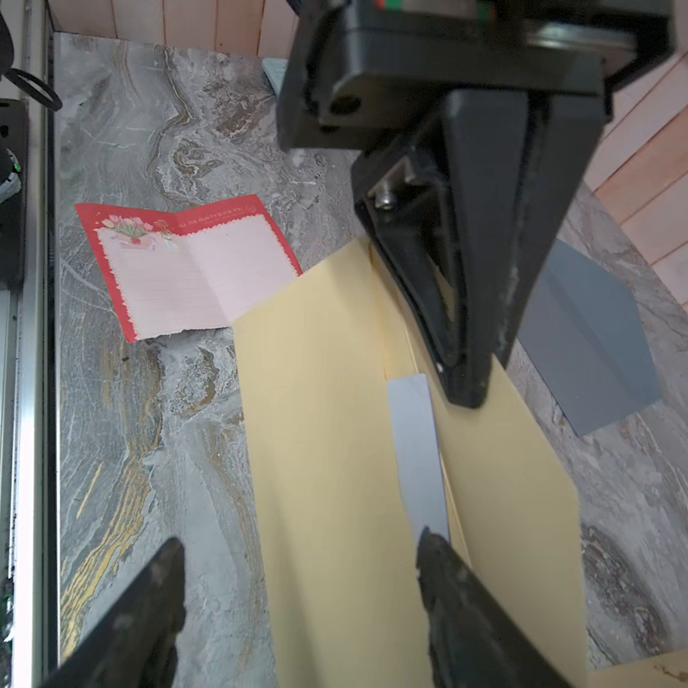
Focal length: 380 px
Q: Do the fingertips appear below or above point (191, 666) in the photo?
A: Above.
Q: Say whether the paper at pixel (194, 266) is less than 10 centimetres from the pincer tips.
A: No.
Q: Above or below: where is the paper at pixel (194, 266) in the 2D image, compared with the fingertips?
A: Above.
